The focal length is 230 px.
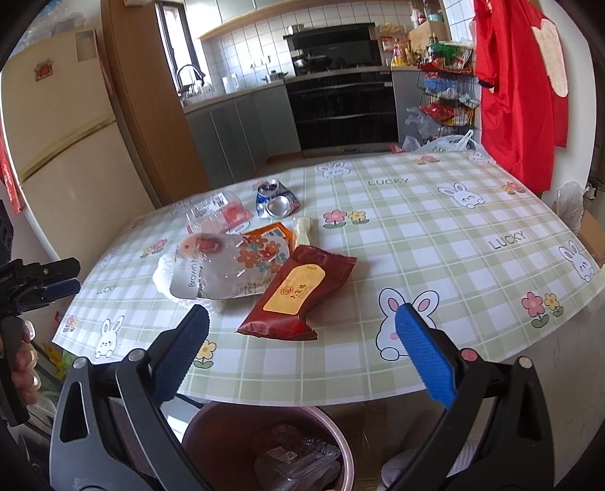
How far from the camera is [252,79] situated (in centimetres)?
214.3

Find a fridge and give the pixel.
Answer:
(64, 151)

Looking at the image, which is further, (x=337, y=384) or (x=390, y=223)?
(x=390, y=223)

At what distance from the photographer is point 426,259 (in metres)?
0.292

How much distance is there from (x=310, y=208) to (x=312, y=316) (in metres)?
0.245

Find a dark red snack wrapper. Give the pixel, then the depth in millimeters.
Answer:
[299,295], 242 millimeters

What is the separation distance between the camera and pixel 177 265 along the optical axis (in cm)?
29.3

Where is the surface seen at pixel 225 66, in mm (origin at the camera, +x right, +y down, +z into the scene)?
(-913, -2072, 2053)

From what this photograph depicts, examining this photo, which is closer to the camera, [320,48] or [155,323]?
[155,323]

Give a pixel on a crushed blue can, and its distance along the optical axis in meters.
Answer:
(274,200), 0.461 meters

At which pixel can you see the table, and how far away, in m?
[435,242], 0.311 m

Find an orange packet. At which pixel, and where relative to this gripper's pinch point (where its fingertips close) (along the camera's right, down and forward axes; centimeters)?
(287, 231), offset (-2.8, -5.5, 26.8)

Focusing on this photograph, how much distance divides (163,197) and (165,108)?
421 mm

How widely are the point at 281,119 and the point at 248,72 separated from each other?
931 millimetres

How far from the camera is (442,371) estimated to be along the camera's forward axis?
0.207ft

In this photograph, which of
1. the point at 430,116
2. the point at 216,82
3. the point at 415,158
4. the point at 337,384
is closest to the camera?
the point at 337,384

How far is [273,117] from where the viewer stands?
1922mm

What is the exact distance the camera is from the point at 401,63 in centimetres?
139.6

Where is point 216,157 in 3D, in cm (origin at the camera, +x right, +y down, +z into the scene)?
(-55.7, -54.8, 136.6)

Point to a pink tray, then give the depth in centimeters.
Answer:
(219, 213), 46.7 centimeters

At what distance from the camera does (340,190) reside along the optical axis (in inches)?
19.24

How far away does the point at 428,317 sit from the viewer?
0.226m

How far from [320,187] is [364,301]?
0.323 meters
